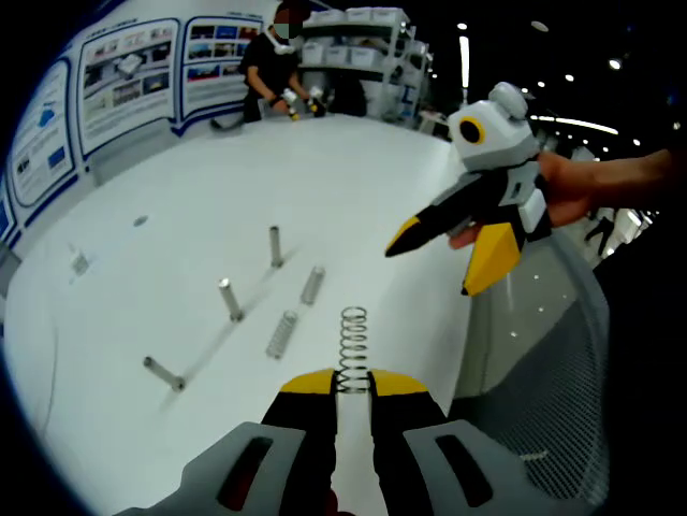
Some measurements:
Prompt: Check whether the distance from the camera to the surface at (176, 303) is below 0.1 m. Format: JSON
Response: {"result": false}

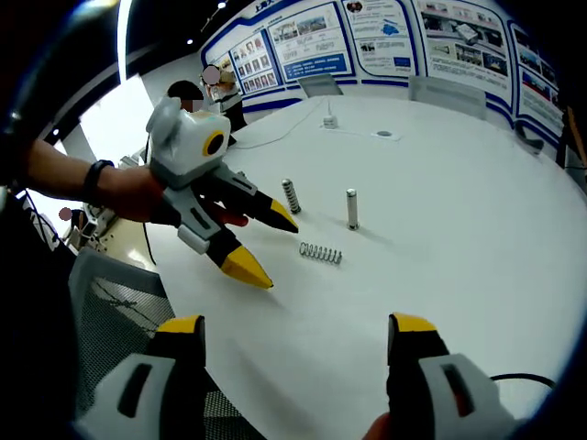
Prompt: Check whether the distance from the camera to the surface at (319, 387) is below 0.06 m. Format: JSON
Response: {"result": false}

